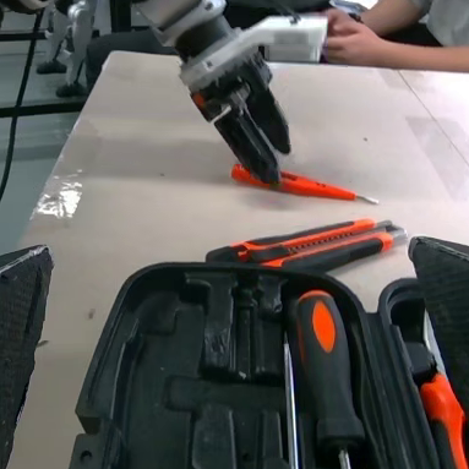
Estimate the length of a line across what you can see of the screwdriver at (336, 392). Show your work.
True span ≈ 1.8 cm
Opposite edges: (312, 397), (350, 390)
Apparent span = √((350 - 312)² + (397 - 390)²) = 39 px
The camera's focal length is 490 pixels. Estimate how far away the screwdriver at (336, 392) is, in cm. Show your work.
Distance from the camera = focal length × true span / apparent span = 490 × 1.8 / 39 = 22.6 cm
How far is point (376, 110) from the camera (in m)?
0.519
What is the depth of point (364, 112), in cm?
51.7
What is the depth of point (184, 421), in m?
0.229
